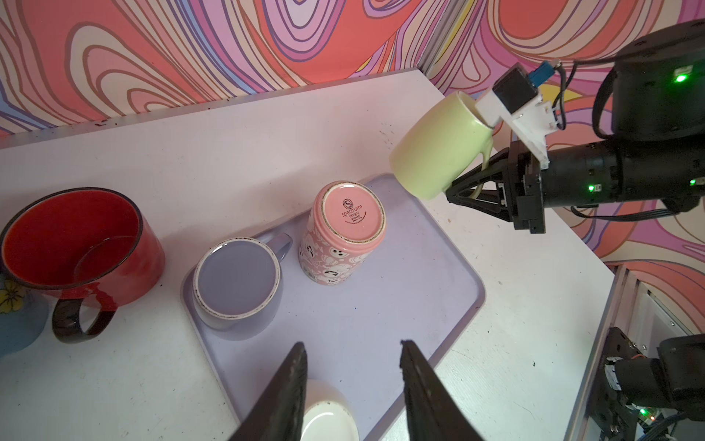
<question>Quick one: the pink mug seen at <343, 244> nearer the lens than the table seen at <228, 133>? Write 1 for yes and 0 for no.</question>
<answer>1</answer>
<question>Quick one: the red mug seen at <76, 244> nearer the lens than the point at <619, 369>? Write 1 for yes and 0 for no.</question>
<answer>1</answer>
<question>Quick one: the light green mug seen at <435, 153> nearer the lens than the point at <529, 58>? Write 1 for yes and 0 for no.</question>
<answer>1</answer>
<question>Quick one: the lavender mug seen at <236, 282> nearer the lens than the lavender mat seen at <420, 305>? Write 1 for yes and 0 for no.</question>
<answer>1</answer>
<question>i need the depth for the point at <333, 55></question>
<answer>553 millimeters</answer>
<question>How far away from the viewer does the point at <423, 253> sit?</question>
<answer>421 millimeters</answer>
